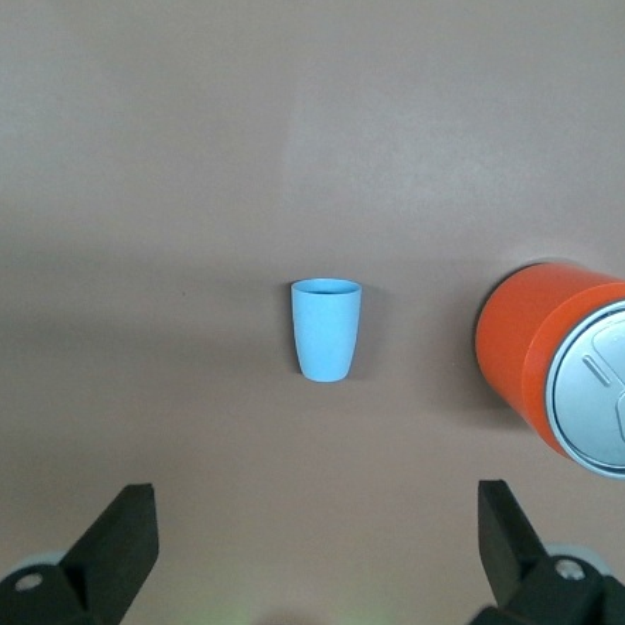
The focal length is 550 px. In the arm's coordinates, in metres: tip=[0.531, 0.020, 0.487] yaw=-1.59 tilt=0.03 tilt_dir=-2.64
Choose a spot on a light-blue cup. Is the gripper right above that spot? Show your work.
Light-blue cup: at (324, 303)
Going straight down, the gripper lands at: (333, 280)
Error right in the image ≈ -0.010 m
Error up in the image ≈ -0.016 m
Image right, in the arm's axes = (cos(yaw), sin(yaw)) = (cos(-1.59), sin(-1.59)) = (-0.019, -1.000)
Image up, in the arm's axes = (-sin(yaw), cos(yaw)) = (1.000, -0.019)
Move = error right × image right + error up × image up = -0.010 × (-0.019, -1.000) + (-0.016) × (1.000, -0.019) = (-0.016, 0.010) m
Target = tip + move = (0.531, 0.020) + (-0.016, 0.010) = (0.515, 0.030) m
Distance to move = √((-0.016)² + 0.010²) = 0.019 m
Lined up (within 0.02 m)? 0.019 < 0.02, so yes
